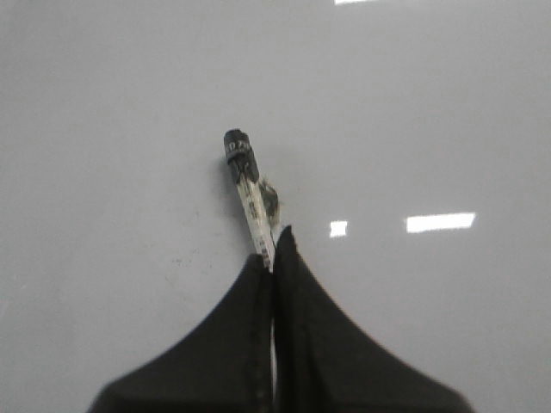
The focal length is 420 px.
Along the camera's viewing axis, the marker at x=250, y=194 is 310 millimeters out.
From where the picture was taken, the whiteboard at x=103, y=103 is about 355 millimeters away.
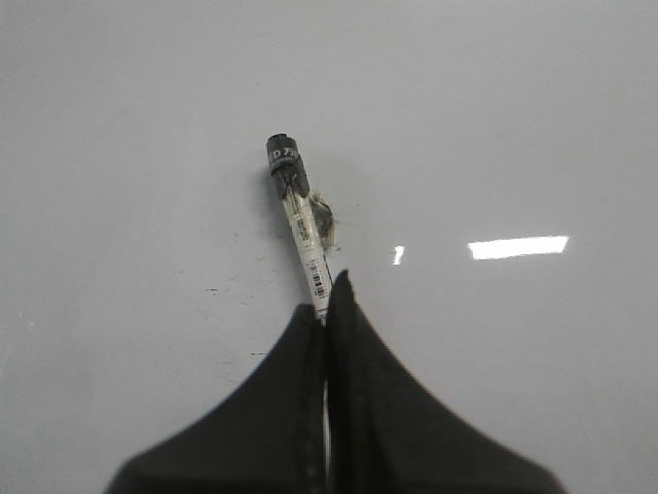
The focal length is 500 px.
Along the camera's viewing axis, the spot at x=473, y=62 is 345 millimeters out.
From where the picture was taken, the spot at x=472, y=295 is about 326 millimeters away.
